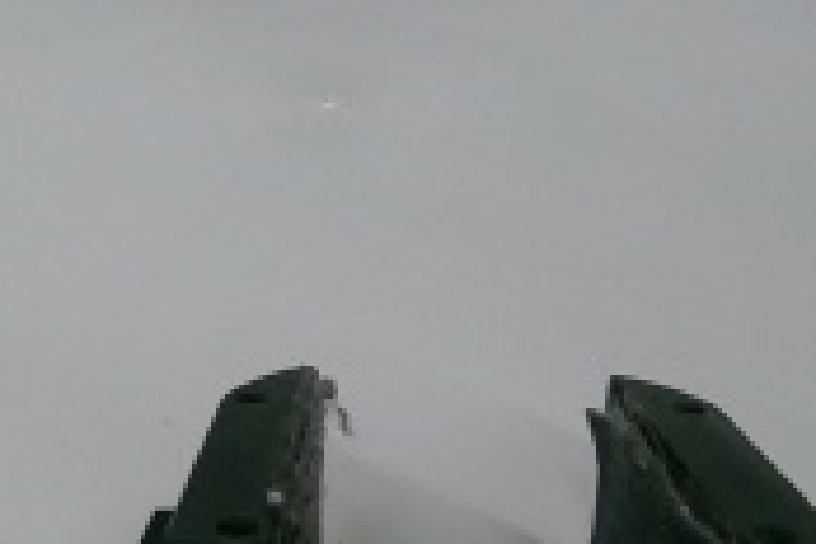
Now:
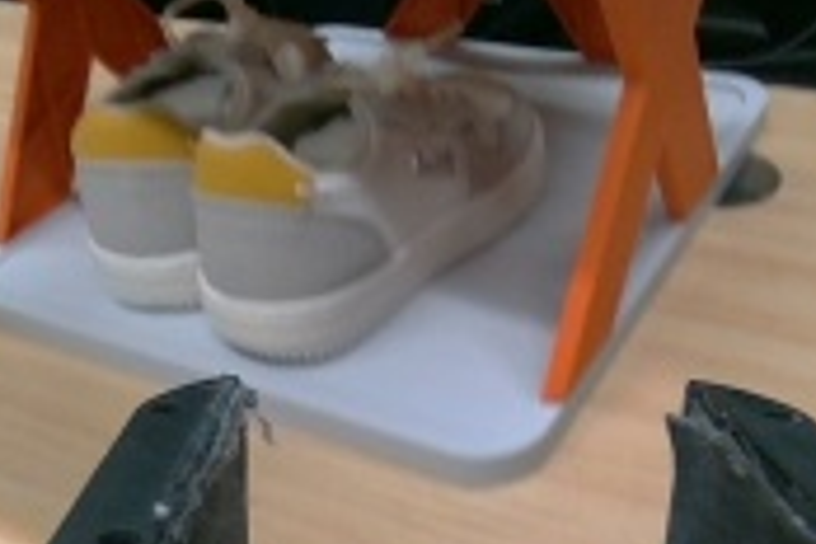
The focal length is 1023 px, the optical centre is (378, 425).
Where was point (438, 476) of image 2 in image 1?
out of view
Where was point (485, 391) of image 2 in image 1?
out of view
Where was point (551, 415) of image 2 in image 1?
out of view
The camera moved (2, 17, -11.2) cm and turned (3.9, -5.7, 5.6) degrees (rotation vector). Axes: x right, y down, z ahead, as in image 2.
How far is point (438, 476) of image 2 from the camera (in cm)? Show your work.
Same point in image 1: out of view, so can't triangulate
Depth by eye ≈ 29.3 cm
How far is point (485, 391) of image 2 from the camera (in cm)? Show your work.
Same point in image 1: out of view, so can't triangulate
Depth by eye ≈ 30.5 cm
